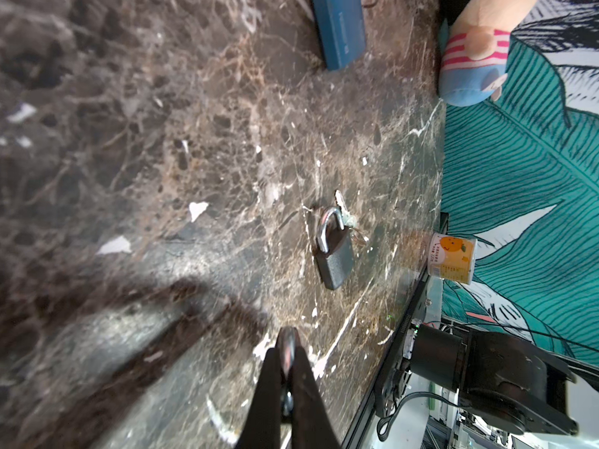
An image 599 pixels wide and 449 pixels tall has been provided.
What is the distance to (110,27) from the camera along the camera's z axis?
0.064 metres

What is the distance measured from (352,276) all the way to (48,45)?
8.09 inches

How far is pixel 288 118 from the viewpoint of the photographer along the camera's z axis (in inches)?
4.95

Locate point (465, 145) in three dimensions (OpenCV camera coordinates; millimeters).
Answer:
(313, -141, 493)

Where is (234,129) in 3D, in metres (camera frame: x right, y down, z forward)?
(-0.027, -0.037, 0.101)

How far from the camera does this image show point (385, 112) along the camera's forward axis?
8.82 inches

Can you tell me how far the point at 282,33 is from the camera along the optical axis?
0.114m

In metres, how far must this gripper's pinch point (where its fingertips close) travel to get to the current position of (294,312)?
0.059

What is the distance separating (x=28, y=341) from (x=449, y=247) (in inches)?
19.61

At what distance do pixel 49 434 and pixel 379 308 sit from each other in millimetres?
269

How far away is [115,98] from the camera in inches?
2.66

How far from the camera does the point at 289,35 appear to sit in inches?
4.66

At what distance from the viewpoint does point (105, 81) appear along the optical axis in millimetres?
65

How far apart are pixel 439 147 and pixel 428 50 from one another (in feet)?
0.515

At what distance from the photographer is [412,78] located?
272 mm

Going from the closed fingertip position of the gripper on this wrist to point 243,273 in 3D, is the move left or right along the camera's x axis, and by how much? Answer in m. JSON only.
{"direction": "left", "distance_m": 0.020}

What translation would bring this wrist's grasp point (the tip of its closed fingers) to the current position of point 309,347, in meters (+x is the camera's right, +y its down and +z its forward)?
(0.013, 0.030, 0.079)

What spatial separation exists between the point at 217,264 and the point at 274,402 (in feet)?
0.174

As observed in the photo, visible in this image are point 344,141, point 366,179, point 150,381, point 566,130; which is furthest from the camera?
point 566,130

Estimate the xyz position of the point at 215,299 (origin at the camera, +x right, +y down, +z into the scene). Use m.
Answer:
(-0.036, 0.029, 0.105)

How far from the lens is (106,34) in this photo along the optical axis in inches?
2.51

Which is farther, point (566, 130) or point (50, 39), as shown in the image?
point (566, 130)

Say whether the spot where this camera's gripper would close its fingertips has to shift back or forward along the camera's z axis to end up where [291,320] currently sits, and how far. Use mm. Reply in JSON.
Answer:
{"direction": "forward", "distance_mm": 57}

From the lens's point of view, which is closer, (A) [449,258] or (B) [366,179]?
(B) [366,179]

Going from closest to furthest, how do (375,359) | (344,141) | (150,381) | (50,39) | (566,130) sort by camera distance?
(50,39) → (150,381) → (344,141) → (375,359) → (566,130)

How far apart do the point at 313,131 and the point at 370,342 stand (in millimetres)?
222

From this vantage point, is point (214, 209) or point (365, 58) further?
point (365, 58)
